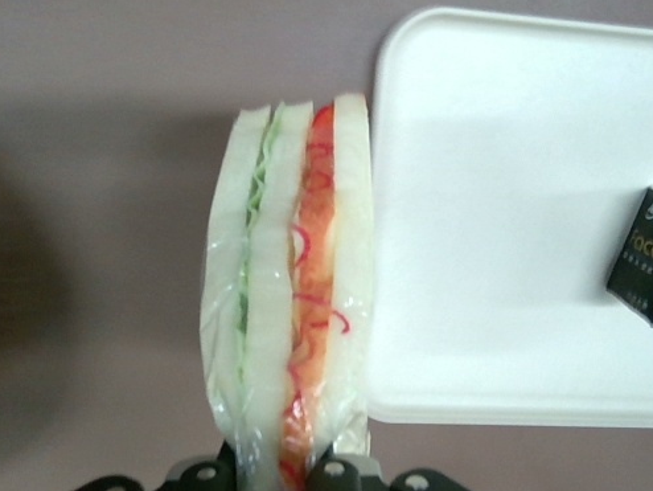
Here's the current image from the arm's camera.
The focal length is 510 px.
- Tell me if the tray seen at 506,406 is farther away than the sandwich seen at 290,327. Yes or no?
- Yes.
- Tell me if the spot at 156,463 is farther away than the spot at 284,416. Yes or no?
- Yes.
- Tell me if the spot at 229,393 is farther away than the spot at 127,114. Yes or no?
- No.
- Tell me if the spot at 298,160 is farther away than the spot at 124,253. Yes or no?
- No.
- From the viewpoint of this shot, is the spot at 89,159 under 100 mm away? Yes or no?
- No.
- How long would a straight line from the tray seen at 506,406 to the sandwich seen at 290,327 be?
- Around 296 mm.
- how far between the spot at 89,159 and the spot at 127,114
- Around 36 mm.
